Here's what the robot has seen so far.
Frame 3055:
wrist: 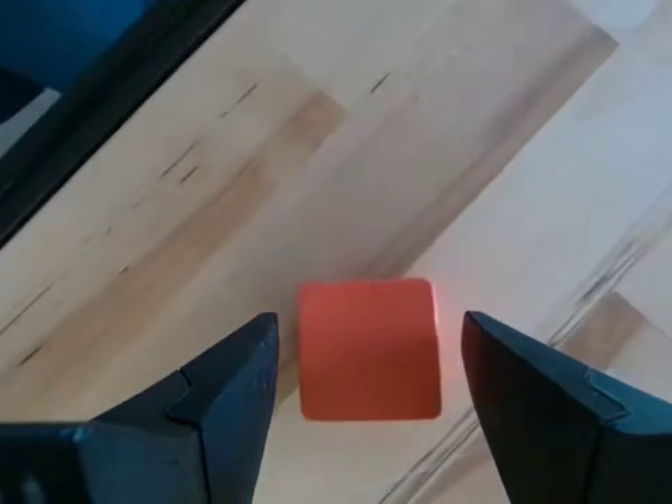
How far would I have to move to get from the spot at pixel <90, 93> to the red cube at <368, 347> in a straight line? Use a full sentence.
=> The real-world distance between the spot at pixel <90, 93> and the red cube at <368, 347> is approximately 11.6 cm.
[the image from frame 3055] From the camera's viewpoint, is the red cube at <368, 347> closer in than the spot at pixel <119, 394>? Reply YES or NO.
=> YES
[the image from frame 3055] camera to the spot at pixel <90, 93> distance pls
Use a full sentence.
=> The distance between the lens and the spot at pixel <90, 93> is 13.9 cm.
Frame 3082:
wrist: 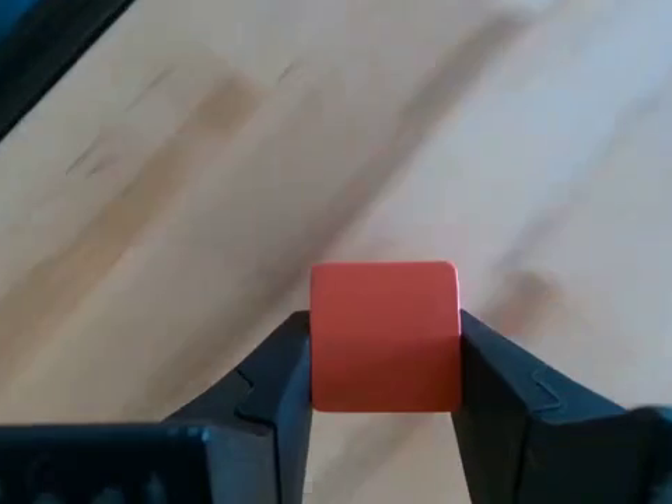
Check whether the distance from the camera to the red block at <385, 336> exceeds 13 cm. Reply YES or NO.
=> NO
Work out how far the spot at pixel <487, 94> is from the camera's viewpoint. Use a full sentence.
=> The spot at pixel <487, 94> appears at a camera distance of 13.3 cm.
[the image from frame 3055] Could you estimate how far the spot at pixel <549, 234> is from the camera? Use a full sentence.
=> The scene depth at the spot at pixel <549, 234> is 12.7 cm.
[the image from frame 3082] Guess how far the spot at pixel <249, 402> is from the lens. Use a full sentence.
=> The estimated depth of the spot at pixel <249, 402> from the camera is 6.4 cm.
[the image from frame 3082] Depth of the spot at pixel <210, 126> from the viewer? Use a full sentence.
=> The photo places the spot at pixel <210, 126> at a depth of 13.1 cm.
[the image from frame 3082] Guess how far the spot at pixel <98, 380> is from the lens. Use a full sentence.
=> Along the camera's viewing axis, the spot at pixel <98, 380> is 12.4 cm out.
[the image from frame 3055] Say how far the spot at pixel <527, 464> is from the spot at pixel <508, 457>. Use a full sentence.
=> The vector from the spot at pixel <527, 464> to the spot at pixel <508, 457> has a length of 0.6 cm.
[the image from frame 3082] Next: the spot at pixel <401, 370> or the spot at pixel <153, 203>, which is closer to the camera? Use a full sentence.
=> Of the spot at pixel <401, 370> and the spot at pixel <153, 203>, the shallower in depth is the spot at pixel <401, 370>.
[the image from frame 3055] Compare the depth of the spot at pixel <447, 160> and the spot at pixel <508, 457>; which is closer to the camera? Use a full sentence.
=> Comparing the spot at pixel <447, 160> with the spot at pixel <508, 457>, the nearer to the camera is the spot at pixel <508, 457>.
